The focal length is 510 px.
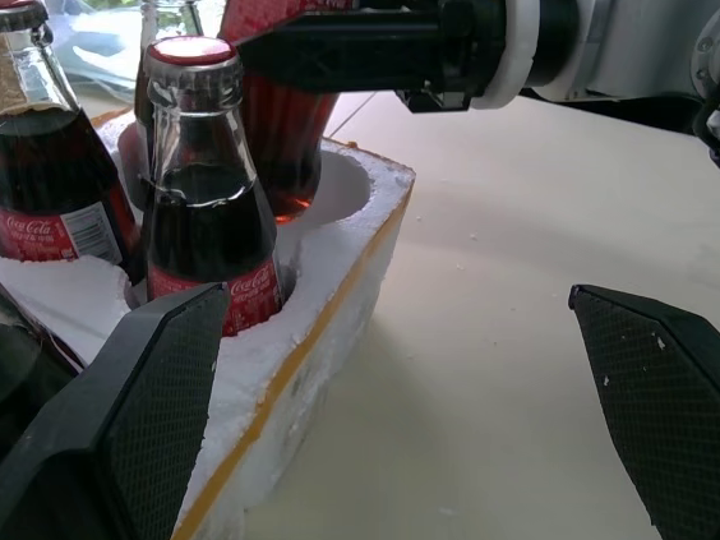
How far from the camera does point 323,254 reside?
0.19 metres

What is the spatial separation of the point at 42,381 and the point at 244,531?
0.407ft

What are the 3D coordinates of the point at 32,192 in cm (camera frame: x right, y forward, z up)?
(-11.1, 16.8, 2.6)

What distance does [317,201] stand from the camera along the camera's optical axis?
0.813 ft

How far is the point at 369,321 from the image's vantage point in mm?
296

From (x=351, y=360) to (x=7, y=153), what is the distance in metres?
0.18

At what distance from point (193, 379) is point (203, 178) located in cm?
8.4

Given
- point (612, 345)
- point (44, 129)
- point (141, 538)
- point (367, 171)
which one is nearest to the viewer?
point (141, 538)

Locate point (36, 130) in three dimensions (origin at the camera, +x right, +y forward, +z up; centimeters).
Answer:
(-10.8, 16.4, 4.6)

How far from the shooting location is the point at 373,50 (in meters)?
0.16

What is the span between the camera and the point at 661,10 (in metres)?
0.18

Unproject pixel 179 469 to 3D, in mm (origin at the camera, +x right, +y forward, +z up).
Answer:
(-27, 76, -30)

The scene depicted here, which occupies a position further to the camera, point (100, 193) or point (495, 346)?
point (495, 346)

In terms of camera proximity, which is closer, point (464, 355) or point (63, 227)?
point (63, 227)

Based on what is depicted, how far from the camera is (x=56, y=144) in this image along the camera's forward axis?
16.7cm

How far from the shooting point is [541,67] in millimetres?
190

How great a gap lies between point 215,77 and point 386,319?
0.624 ft

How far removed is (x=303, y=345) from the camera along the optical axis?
16.4cm

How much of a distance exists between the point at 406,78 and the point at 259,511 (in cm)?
17.9

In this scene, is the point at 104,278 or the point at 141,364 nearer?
the point at 141,364

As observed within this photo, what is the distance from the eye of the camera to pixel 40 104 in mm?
164

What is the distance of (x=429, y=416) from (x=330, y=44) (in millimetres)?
178

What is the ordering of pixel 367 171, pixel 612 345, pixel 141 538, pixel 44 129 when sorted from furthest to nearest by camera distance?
pixel 367 171 → pixel 44 129 → pixel 612 345 → pixel 141 538
